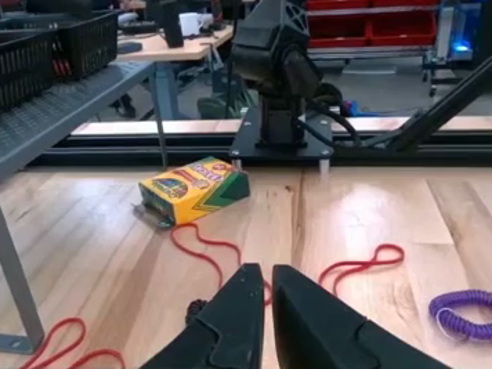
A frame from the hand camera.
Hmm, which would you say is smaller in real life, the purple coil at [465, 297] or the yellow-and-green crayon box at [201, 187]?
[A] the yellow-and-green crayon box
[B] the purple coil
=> [B]
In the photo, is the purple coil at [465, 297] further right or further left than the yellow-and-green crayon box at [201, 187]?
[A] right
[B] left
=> [A]
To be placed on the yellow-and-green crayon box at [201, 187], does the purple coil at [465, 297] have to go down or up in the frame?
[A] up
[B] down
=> [A]
